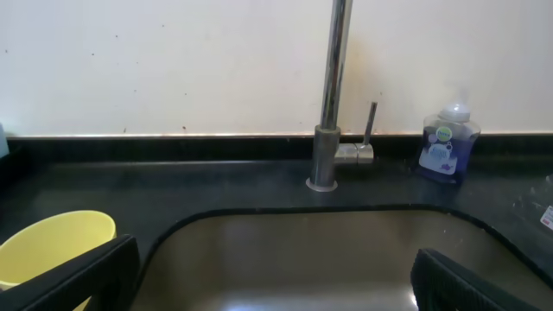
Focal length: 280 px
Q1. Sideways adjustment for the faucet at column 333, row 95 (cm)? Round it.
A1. 5 cm to the right

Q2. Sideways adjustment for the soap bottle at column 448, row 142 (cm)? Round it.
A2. 23 cm to the right

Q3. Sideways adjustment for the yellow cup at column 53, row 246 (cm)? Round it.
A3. 19 cm to the left

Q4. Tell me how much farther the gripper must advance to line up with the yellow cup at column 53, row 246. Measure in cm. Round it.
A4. 7 cm

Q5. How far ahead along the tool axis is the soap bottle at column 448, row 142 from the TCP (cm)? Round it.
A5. 31 cm

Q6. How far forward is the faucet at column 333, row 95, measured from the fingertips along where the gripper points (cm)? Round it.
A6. 29 cm

